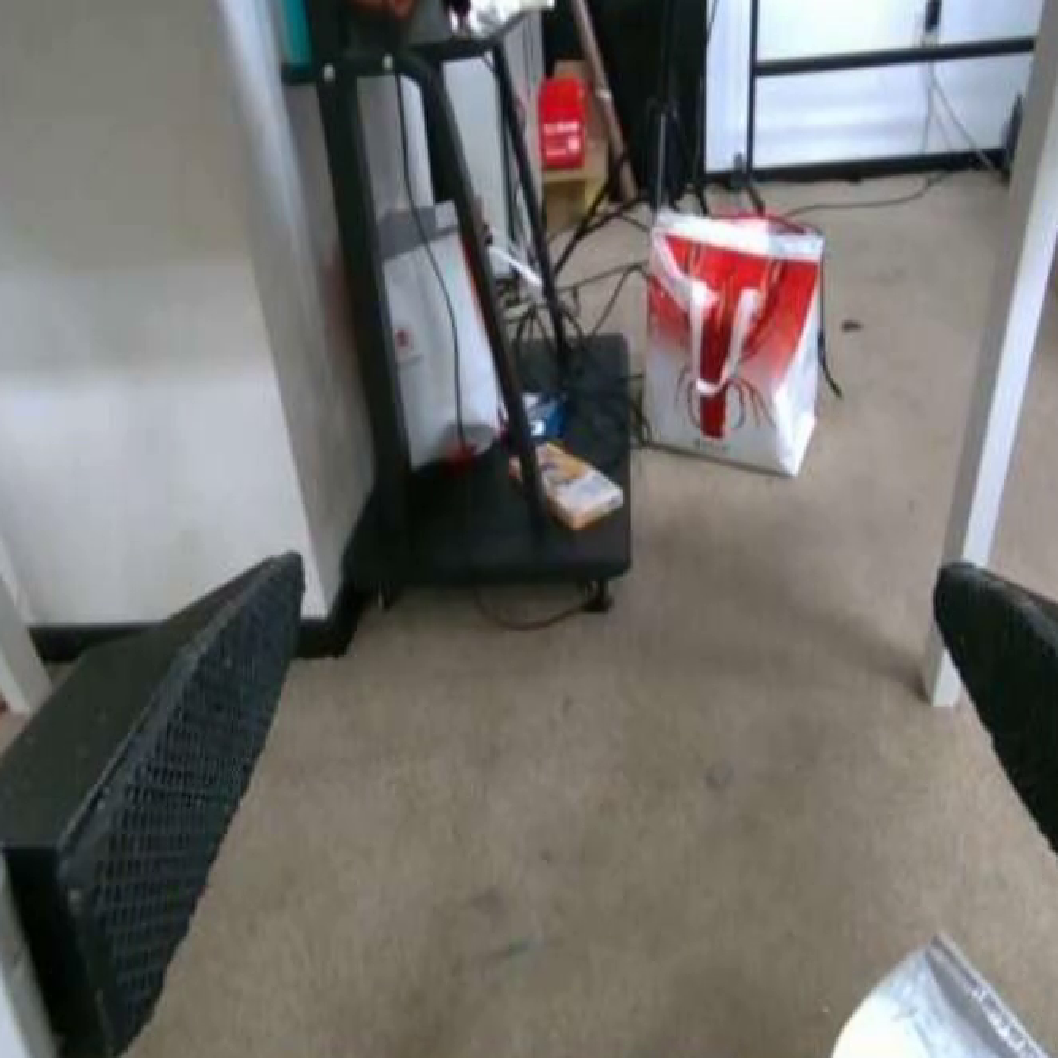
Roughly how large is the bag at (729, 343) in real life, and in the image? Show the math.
Physical size ≈ 28.7 cm
Edge pixels: (648, 340), (819, 347)
Apparent size = sqrt((819 - 648)^2 + (347 - 340)^2) = 171 px
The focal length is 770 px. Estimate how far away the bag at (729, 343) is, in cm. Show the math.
Depth = focal length * physical size / apparent size = 770 * 28.7 / 171 = 129.2 cm
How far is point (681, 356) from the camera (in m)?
1.311
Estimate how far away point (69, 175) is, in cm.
83.5
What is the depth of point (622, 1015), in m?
0.695
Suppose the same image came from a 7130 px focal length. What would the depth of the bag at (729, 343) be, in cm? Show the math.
Depth = focal length * physical size / apparent size = 7130 * 28.7 / 171 = 1196.7 cm
